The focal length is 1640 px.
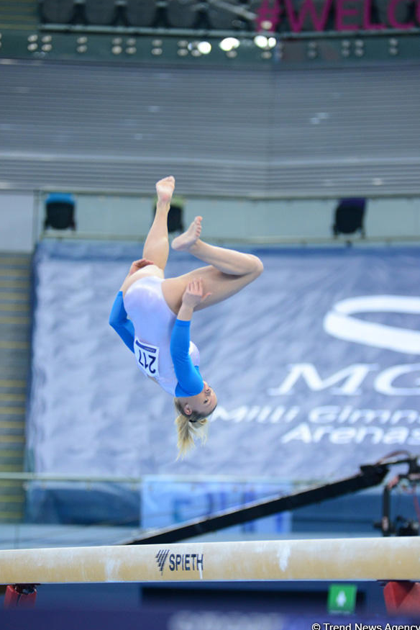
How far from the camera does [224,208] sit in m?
20.3

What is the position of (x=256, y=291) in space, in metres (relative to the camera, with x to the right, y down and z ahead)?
(0.55, -0.27, 19.48)

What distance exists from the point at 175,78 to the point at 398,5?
12.5ft

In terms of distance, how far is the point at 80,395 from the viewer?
61.8ft

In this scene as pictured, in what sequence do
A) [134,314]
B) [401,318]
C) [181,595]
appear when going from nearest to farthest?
[134,314] → [181,595] → [401,318]

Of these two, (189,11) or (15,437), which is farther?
(189,11)

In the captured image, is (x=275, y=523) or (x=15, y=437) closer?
(x=275, y=523)

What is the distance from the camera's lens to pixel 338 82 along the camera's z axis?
1006 inches

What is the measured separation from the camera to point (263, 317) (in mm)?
19344

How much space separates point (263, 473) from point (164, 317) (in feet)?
32.2

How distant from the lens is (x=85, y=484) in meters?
17.5

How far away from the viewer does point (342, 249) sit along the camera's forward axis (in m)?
19.5

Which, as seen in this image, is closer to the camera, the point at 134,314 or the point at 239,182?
the point at 134,314

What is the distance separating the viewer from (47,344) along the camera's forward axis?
63.4ft

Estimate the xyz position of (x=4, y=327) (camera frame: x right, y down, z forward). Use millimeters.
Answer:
(-2699, 170, 21530)

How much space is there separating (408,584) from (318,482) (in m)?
9.99

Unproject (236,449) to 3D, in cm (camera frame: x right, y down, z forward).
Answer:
(29, 150, 1831)

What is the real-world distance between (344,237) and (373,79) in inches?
256

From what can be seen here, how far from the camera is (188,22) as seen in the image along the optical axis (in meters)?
26.7

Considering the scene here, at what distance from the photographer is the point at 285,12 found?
27.0m

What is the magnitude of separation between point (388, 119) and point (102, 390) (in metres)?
8.24

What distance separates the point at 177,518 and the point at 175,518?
0.04 m

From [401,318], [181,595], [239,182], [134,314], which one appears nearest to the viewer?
[134,314]
